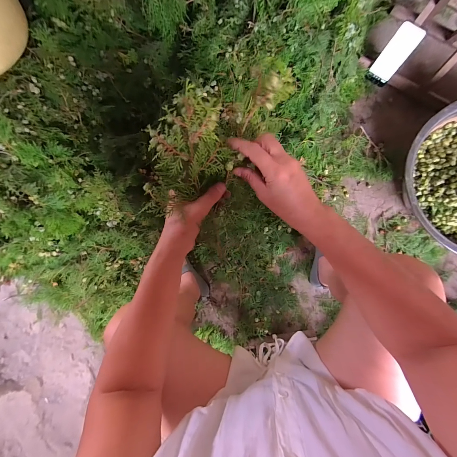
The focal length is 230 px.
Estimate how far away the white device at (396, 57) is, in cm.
70.1
